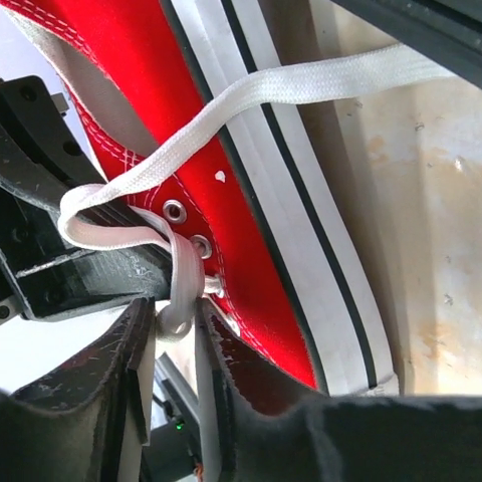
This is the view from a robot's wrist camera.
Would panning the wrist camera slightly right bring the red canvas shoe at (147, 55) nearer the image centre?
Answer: no
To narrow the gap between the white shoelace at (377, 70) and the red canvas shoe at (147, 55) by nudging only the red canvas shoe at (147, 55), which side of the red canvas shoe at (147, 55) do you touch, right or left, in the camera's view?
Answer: left
